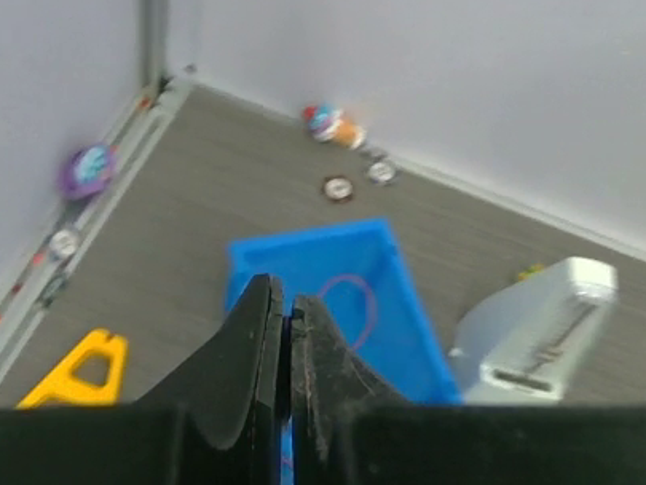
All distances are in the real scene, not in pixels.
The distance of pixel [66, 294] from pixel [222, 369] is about 0.616 m.
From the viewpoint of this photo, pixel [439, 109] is 0.791 m away.
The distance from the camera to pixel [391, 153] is 0.857 m.
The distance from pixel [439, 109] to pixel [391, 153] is 0.092 m.
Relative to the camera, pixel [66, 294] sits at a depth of 0.664 m.
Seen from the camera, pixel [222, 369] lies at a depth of 0.096 m.
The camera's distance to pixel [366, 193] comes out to 0.812 m.
